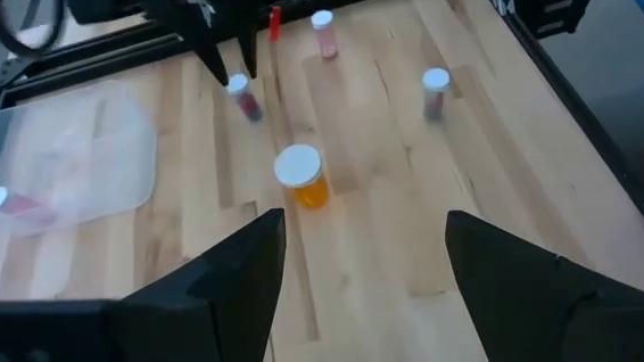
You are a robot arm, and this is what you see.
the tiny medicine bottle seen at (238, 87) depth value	16.6 in
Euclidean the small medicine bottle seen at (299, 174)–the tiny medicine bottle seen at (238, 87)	5.8 in
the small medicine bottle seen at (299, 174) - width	1.5 in
